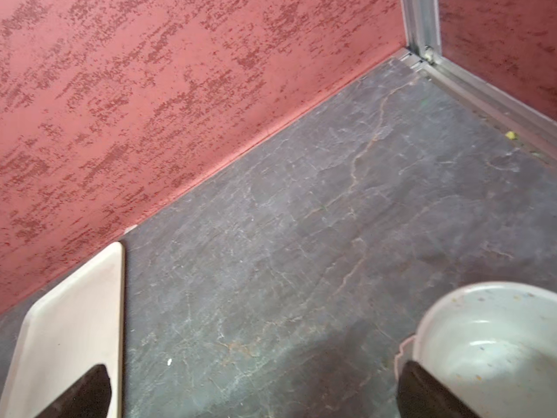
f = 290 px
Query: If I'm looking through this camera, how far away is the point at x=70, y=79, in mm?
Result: 394 mm
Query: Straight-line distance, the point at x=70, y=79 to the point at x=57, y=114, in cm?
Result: 5.9 cm
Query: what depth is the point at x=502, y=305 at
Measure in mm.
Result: 189 mm
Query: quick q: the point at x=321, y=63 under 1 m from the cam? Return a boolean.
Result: True
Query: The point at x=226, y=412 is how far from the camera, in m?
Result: 0.298 m
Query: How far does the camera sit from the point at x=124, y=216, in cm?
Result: 58.4 cm
